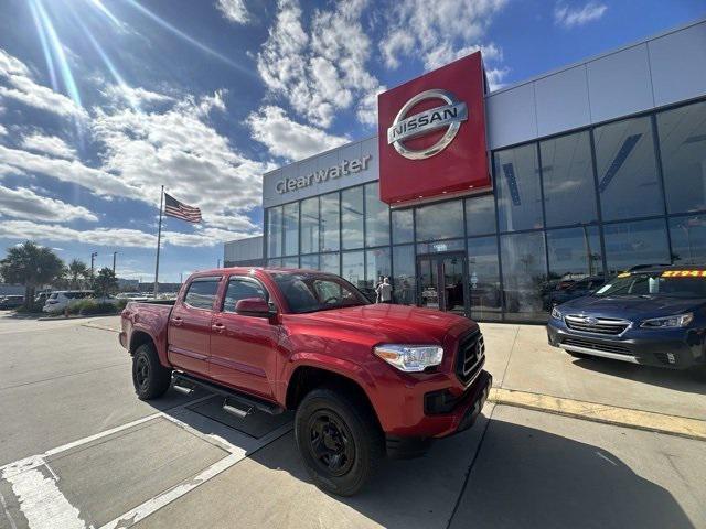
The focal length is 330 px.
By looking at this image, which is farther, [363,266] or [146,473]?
[363,266]

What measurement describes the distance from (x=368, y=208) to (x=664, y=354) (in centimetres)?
1116

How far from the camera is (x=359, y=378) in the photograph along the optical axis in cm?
241

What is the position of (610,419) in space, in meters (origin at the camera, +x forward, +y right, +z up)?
(3.57, 2.76, -1.66)

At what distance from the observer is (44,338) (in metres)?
10.9

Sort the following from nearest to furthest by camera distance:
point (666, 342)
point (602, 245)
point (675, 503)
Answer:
point (675, 503) < point (666, 342) < point (602, 245)

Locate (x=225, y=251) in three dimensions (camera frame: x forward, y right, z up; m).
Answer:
(30.66, -11.74, 1.17)

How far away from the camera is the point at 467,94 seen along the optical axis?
36.7 feet

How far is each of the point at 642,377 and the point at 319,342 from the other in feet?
16.8

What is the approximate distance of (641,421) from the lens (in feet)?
11.5

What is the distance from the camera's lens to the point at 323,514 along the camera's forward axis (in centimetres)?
233

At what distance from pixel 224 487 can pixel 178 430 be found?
141cm

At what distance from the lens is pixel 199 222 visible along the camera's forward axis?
73.9ft

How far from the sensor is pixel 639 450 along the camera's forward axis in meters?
3.01

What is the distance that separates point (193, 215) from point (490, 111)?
63.4 feet

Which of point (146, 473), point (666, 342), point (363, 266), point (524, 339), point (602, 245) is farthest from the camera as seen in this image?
point (363, 266)

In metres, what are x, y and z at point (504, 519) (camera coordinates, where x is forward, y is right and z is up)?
(2.21, 1.01, -1.69)

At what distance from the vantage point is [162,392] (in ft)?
15.4

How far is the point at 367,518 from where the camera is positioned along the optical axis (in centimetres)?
229

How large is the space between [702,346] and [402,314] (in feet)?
14.3

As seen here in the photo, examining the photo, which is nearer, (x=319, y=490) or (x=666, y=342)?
(x=319, y=490)

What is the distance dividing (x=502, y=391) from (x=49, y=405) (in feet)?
20.3

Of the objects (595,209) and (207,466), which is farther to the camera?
(595,209)
